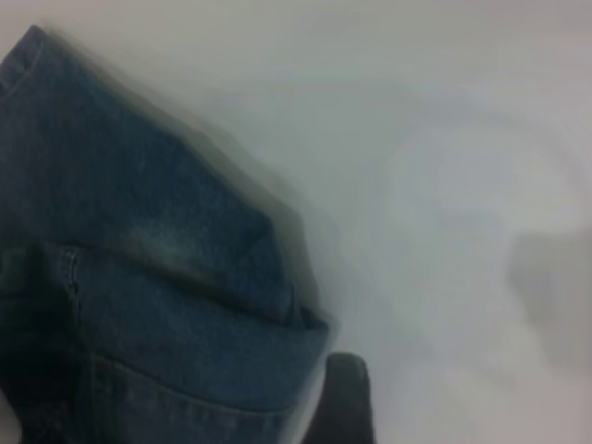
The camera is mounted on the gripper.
**Depth estimate for the spot at pixel x=520, y=127, please.**
10.9 inches

**Can you tell how far the table at x=459, y=130 is from the camera?**
11.3 inches

**Is the spot at pixel x=231, y=46 or is the spot at pixel x=3, y=22 the farther one from the camera?**
the spot at pixel x=3, y=22

**Find which of the spot at pixel x=326, y=227 and the spot at pixel x=580, y=34 lies farther from the camera.**
the spot at pixel x=326, y=227

**Find the depth of the spot at pixel x=154, y=103.**
14.0 inches

**How far is the spot at pixel x=182, y=29 from me, looking through this camera?**
13.7 inches

